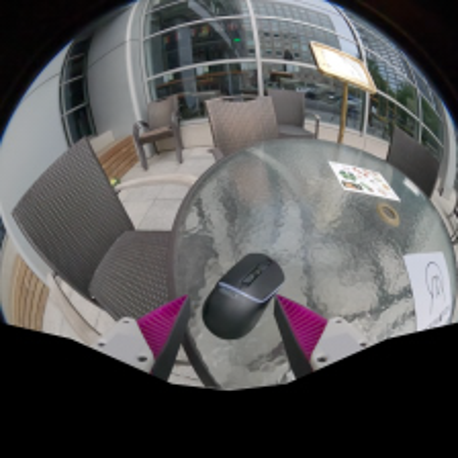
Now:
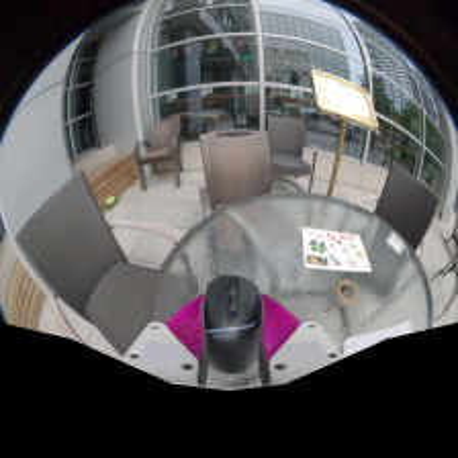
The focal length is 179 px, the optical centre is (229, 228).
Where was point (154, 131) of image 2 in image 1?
[152, 112]
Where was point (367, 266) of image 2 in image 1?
[395, 196]
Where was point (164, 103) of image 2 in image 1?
[160, 85]
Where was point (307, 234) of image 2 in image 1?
[335, 166]
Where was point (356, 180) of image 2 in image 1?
hidden
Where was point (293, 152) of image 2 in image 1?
[294, 123]
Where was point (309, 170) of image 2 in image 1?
[313, 137]
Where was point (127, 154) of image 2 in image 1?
[126, 137]
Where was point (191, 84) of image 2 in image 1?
[186, 65]
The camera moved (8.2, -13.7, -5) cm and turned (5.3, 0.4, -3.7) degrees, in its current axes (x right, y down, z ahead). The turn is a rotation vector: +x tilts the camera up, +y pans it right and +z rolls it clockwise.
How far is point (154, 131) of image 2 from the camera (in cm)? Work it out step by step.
In image 1: (152, 112)
Lens distortion: too large to triangulate
Estimated depth ≈ 230.6 cm
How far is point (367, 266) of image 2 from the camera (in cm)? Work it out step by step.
In image 1: (395, 196)
Lens distortion: too large to triangulate
Estimated depth ≈ 38.6 cm
